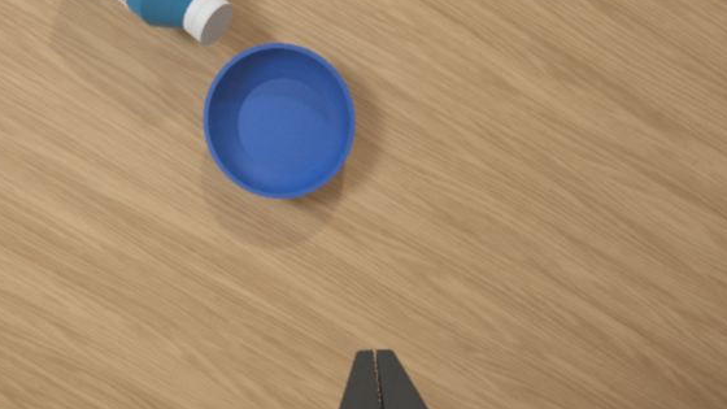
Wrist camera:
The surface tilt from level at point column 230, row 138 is 37 deg.
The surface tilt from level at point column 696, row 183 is 0 deg.
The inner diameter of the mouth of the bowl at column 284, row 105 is 9.2 cm.
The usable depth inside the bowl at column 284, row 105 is 1.9 cm.
